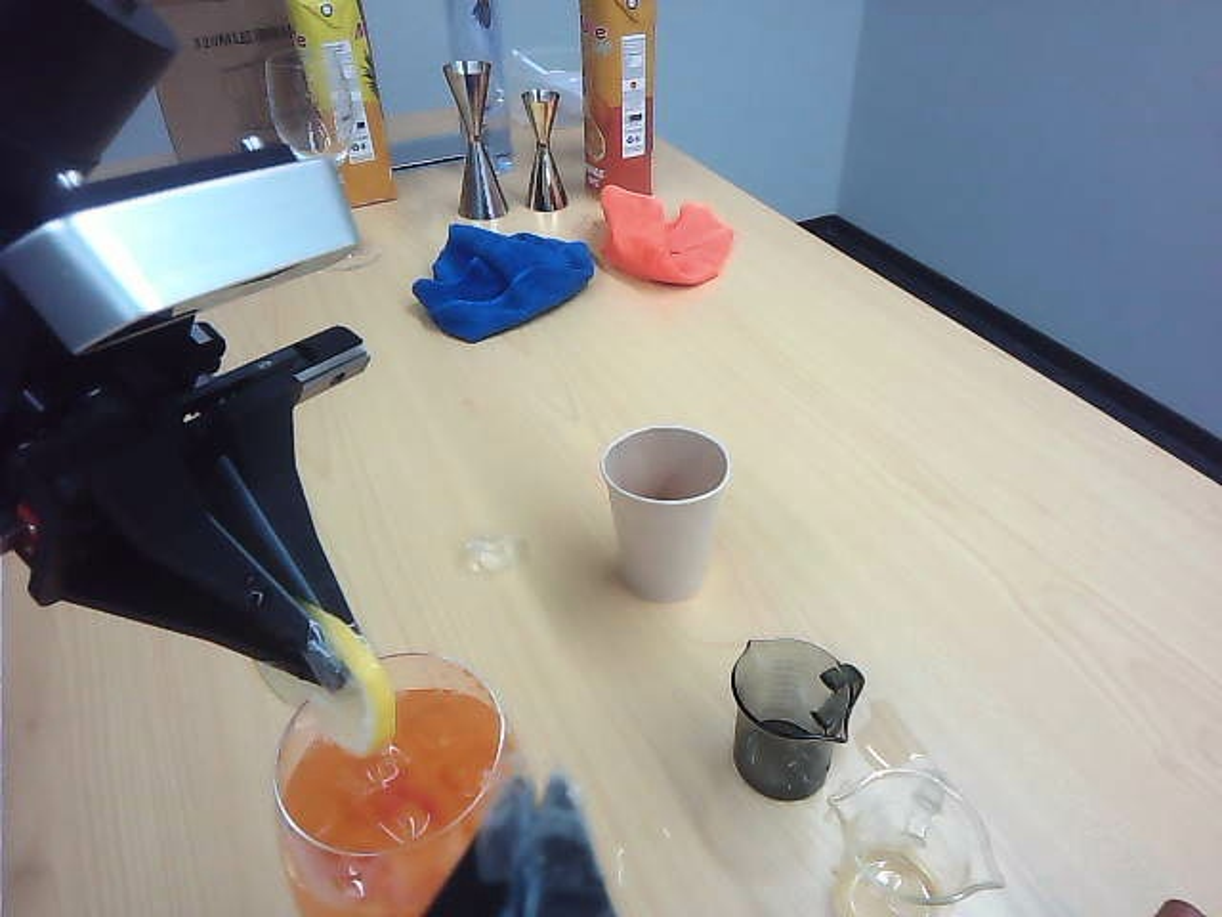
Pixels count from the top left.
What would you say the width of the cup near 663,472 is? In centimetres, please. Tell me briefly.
The cup near 663,472 measures 6.1 centimetres across.

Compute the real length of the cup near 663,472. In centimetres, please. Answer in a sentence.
Measured end to end, the cup near 663,472 is approximately 10.9 centimetres.

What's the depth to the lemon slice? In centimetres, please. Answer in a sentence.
The distance from the camera to the lemon slice comes out to 24.3 centimetres.

